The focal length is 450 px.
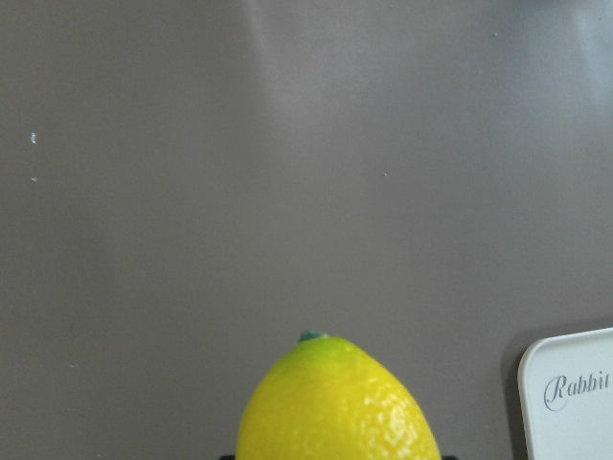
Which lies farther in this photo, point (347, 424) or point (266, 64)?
point (266, 64)

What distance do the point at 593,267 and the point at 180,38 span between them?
40.7cm

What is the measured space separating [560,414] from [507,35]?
0.344m

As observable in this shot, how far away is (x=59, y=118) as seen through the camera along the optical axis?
0.301m

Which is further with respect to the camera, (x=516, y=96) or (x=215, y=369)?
(x=516, y=96)

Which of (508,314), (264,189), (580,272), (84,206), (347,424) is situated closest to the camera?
(347,424)

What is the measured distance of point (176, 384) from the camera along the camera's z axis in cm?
29.6

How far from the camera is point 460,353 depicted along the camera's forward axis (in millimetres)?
358

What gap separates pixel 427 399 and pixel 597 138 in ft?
1.006

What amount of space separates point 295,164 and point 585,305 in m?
0.291

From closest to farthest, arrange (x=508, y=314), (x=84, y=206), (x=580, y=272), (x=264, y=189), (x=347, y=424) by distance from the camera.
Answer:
(x=347, y=424)
(x=84, y=206)
(x=264, y=189)
(x=508, y=314)
(x=580, y=272)

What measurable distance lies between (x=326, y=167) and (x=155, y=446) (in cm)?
22.9

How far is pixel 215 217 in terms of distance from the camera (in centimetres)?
32.0

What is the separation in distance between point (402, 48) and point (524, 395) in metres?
0.305

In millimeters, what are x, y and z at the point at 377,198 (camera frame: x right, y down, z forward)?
(57, -27, 358)

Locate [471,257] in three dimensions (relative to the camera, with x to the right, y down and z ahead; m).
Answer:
(0.138, 0.021, 0.375)

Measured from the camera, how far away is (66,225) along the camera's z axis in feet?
0.959

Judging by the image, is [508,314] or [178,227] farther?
[508,314]

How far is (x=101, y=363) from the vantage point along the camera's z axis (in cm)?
28.6

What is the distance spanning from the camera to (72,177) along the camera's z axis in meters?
0.298

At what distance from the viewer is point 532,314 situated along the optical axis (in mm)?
383

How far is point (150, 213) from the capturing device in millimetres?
308

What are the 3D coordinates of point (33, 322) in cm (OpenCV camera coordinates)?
(-17.2, 5.6, 27.9)
